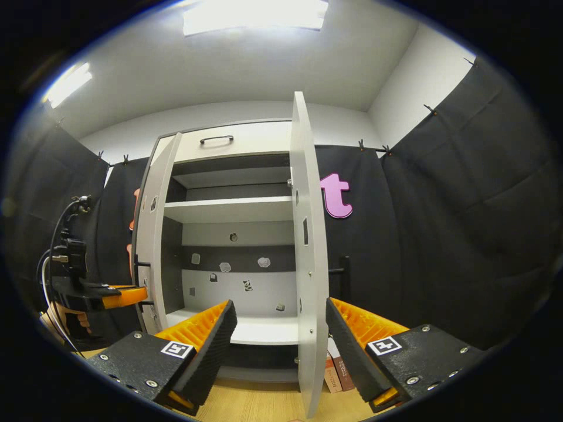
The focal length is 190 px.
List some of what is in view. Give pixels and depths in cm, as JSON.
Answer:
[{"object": "black handle", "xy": [202, 142], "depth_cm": 45.4}, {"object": "shoe cabinet", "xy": [230, 202], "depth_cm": 45.6}]

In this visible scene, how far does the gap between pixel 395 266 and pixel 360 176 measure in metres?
0.558

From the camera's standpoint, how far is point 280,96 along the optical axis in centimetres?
160.0

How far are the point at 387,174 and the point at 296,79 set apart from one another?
132.7 cm

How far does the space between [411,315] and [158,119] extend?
9.190 feet

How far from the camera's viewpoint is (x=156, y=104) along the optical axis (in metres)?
1.440

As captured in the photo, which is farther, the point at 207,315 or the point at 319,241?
the point at 319,241

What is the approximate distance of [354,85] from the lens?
1.360 m

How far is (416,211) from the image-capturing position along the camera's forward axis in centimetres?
74.4

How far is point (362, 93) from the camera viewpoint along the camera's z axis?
57.12 inches

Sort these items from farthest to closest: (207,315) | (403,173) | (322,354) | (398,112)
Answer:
(398,112) → (403,173) → (322,354) → (207,315)

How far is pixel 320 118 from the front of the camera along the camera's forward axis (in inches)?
63.13

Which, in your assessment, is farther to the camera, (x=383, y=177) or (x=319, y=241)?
(x=383, y=177)

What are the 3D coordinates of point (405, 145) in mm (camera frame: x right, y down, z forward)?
(676, -412, 805)

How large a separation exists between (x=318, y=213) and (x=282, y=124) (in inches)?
15.85

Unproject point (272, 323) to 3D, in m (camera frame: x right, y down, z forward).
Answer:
(-0.026, 0.410, 0.503)

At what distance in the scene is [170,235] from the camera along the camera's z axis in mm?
586

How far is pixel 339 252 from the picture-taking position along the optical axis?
0.802m
